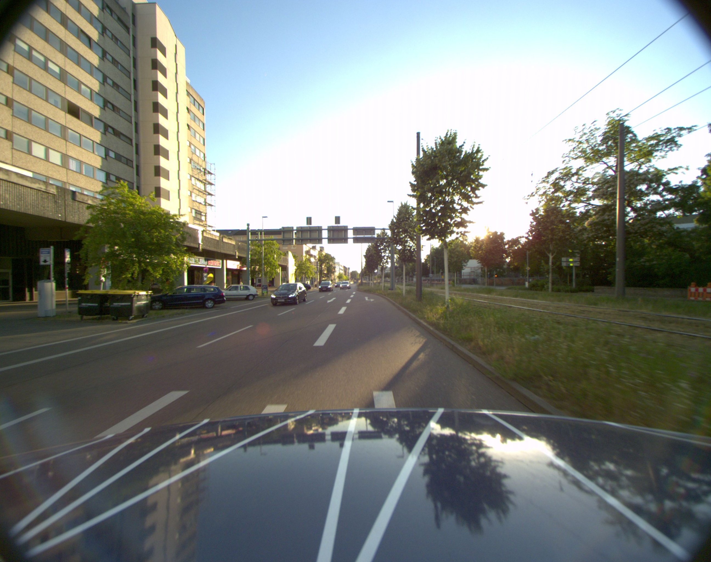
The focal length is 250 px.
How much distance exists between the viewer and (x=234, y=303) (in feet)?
67.8

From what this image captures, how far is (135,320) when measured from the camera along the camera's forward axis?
11.6 m

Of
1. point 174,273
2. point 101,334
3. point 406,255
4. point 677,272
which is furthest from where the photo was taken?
point 677,272

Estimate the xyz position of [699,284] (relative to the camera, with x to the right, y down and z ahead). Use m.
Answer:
(26.84, 0.07, 19.59)

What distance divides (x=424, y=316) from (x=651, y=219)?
1122 inches

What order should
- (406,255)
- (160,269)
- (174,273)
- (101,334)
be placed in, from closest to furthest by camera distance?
(101,334) → (160,269) → (174,273) → (406,255)

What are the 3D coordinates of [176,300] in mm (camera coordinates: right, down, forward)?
(-11047, 1004, 15323)

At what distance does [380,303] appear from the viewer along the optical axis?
1713cm

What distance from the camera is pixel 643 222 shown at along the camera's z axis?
22856 mm

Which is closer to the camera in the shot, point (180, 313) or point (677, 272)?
point (180, 313)

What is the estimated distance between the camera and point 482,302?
15.5m

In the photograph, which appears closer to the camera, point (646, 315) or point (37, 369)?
point (37, 369)

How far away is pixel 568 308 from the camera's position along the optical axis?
38.8ft

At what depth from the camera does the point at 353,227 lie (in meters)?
26.1

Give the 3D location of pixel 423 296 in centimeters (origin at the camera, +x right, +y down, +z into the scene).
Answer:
(375, 71, 1412)

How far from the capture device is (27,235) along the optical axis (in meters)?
17.2

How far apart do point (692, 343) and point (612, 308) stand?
756cm

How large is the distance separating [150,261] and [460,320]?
1436cm

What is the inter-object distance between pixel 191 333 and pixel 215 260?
24.1m

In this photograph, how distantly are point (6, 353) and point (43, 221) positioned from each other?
13244 millimetres

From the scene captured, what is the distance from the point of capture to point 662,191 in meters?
19.3

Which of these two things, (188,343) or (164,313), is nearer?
(188,343)

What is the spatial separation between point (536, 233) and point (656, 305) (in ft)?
27.1
